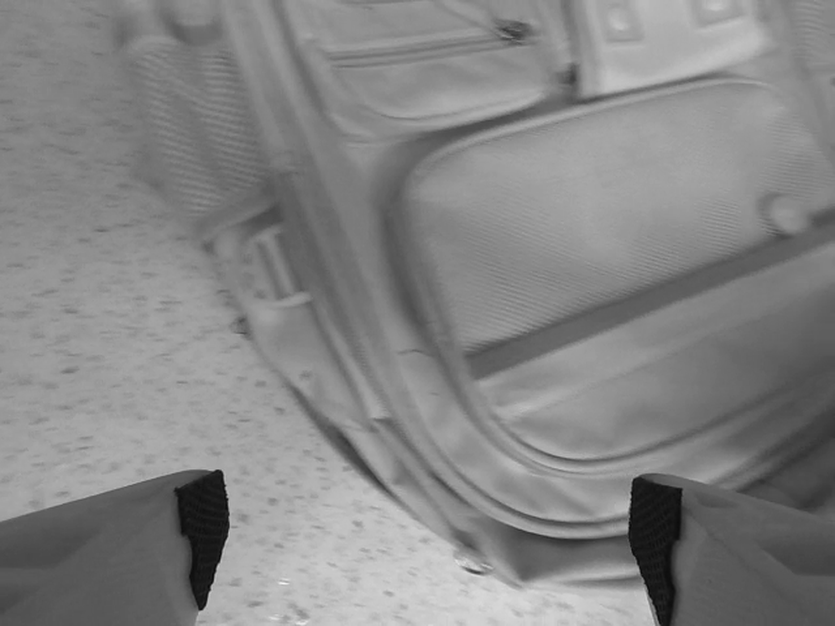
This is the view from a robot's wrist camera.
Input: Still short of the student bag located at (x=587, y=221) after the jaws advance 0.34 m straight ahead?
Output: No.
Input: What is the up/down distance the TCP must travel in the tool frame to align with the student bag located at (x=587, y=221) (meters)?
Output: Up 0.010 m.
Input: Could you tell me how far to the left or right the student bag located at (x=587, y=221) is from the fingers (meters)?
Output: Right 0.068 m.
